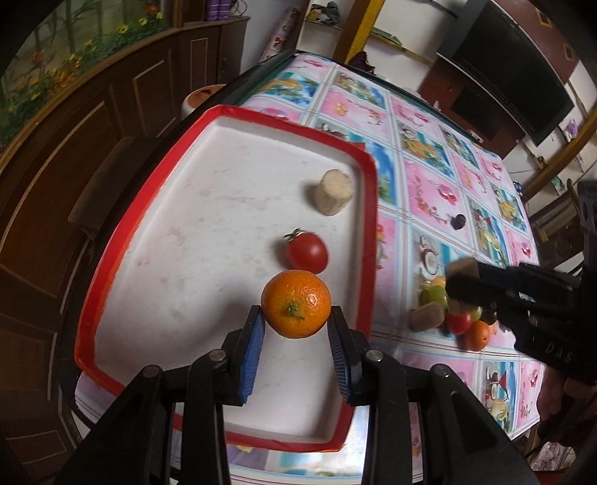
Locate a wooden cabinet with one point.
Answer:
(93, 157)

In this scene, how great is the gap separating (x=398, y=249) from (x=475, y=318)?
5.10 inches

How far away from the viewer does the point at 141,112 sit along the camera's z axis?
2.406 feet

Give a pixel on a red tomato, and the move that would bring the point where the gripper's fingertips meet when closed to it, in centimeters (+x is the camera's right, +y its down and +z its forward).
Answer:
(306, 252), offset (0.8, -3.5, 3.9)

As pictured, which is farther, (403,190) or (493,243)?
(493,243)

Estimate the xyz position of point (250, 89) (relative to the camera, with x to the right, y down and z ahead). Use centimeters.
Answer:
(-7.5, -26.9, 30.4)

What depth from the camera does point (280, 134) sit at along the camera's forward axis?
24.3 centimetres

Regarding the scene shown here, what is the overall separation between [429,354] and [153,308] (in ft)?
0.826

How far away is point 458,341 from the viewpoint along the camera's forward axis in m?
0.199

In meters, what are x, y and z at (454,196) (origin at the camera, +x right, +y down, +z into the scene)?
(0.263, -0.093, 0.310)

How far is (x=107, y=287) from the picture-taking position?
0.429ft

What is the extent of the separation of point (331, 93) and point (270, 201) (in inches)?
11.80

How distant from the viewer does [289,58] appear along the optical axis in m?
0.417

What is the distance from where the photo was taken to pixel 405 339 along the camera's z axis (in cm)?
18.7

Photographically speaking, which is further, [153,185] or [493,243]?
[493,243]

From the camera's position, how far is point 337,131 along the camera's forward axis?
295 mm

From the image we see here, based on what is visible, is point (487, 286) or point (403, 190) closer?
point (487, 286)

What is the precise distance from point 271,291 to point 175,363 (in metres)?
0.099

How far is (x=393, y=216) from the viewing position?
0.247 metres

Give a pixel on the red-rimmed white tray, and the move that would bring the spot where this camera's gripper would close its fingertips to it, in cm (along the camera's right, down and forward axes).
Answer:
(186, 238), offset (-9.1, -4.6, 4.6)
